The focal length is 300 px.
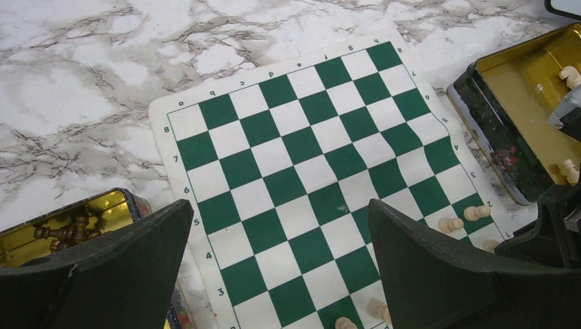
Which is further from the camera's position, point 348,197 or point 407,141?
point 407,141

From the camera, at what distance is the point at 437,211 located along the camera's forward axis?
1.079ft

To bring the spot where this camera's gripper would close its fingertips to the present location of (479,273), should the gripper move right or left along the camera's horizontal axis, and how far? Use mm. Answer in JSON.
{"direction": "right", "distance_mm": 47}

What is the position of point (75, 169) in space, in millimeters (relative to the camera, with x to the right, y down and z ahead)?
(-232, 2, 313)

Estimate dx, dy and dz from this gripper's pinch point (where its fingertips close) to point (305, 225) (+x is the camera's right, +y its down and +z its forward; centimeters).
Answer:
(2.1, 4.1, 16.5)

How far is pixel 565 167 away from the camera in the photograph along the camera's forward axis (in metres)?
0.345

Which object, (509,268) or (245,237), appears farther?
(245,237)

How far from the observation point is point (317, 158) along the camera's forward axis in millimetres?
335

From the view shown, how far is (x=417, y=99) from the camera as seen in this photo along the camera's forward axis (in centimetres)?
36.8

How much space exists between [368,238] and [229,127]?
196 millimetres

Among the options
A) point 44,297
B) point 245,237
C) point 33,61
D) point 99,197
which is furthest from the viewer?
point 33,61

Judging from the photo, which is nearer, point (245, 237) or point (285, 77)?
point (245, 237)

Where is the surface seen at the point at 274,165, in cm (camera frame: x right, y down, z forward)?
(-2.1, -0.3, 32.9)

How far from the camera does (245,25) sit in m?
0.382

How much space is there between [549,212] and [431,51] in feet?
0.872

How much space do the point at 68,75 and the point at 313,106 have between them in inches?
11.40

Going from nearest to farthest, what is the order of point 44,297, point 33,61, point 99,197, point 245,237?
point 44,297
point 99,197
point 245,237
point 33,61

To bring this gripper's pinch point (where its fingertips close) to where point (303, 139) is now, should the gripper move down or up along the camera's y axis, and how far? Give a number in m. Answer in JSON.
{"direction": "up", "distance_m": 0.051}

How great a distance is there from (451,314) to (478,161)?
1.107ft

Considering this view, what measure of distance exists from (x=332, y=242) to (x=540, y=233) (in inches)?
6.81

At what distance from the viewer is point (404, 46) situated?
390 mm

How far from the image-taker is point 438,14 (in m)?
0.411

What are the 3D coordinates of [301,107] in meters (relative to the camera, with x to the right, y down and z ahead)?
(0.010, -0.071, 0.352)

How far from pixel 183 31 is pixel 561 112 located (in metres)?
0.385

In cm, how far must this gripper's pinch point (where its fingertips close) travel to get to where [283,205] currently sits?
17.0

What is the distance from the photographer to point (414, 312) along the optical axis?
0.094 meters

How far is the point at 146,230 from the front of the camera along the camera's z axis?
102 millimetres
